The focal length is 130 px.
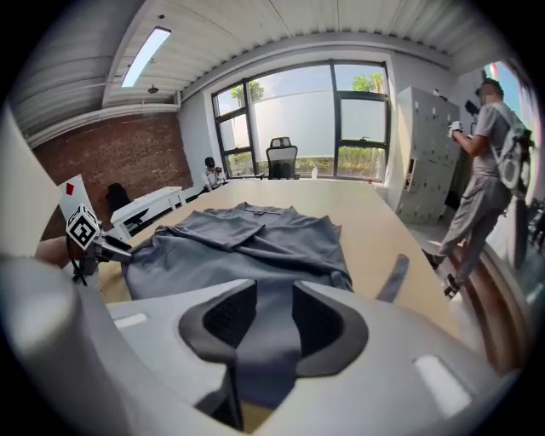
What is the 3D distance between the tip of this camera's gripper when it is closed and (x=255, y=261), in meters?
0.152

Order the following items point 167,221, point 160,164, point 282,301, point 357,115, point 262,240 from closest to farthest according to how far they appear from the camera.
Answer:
point 282,301 < point 262,240 < point 167,221 < point 357,115 < point 160,164

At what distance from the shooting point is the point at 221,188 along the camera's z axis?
86.4 cm

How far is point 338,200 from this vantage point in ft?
1.626

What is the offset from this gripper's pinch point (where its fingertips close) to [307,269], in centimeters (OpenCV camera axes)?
(7.1, 4.1, 11.7)

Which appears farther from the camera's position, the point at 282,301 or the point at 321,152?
the point at 321,152

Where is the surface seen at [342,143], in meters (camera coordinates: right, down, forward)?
(1.243, -1.336, 1.930)

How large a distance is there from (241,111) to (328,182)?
109.54 inches

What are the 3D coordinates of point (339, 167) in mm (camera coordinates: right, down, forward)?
(1267, -976, 2194)

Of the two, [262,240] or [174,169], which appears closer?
[262,240]

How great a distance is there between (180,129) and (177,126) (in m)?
0.120

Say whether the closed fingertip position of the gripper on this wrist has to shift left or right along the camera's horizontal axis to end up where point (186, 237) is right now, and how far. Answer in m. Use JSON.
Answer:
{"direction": "left", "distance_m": 0.239}

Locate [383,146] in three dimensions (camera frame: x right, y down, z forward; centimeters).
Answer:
(194.8, -127.5, 165.8)

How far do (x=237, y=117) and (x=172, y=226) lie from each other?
3.086m

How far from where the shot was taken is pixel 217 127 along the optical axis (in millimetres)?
2584

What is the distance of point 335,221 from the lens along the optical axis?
14.39 inches

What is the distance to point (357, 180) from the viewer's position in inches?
84.31

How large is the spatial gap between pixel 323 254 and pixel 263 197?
411mm

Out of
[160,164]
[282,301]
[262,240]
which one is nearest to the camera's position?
[282,301]

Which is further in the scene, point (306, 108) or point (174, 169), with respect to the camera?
point (174, 169)

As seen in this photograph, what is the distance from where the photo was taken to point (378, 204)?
16.93 inches

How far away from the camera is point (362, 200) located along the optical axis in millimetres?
477

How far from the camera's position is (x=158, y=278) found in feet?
0.727

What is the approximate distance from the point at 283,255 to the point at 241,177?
10.381ft

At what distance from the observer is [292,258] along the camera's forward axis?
0.234 m

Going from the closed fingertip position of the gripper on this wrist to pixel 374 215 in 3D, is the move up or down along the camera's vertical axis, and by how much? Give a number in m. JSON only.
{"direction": "up", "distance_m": 0.062}

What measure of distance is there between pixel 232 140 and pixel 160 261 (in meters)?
3.195
